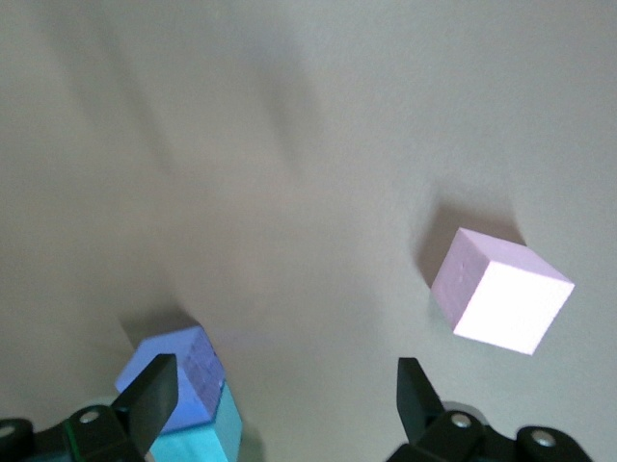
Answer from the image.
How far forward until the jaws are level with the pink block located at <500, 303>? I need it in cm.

8.5 cm

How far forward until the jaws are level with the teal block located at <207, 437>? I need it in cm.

14.3 cm

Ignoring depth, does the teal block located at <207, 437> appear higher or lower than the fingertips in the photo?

lower

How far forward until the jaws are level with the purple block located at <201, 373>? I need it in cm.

14.8 cm

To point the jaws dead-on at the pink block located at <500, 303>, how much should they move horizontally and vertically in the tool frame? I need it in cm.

right by 13.6 cm; up by 0.9 cm

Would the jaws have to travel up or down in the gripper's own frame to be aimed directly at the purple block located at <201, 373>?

down

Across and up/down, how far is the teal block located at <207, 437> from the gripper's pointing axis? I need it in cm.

left by 7.9 cm; down by 12.4 cm

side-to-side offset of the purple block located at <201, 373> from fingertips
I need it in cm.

left by 8.4 cm

